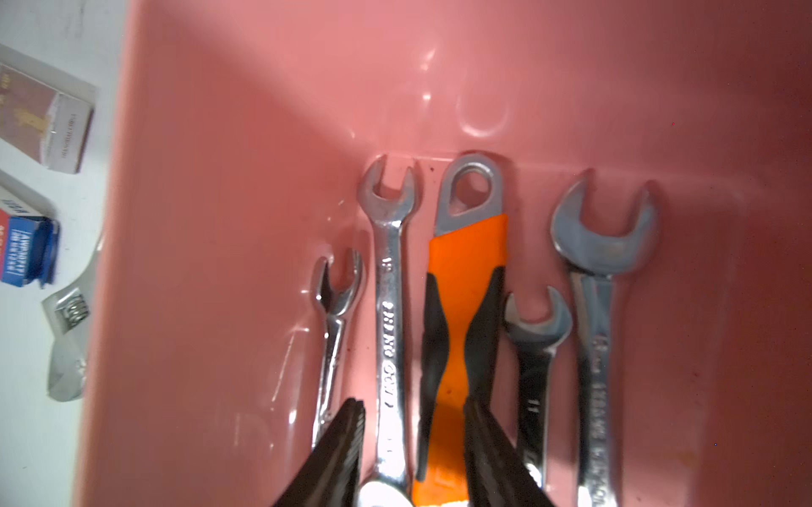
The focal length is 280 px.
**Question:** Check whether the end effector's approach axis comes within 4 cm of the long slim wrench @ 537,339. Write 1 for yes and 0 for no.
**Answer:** 0

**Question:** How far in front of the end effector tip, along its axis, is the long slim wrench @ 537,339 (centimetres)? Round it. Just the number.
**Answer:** 2

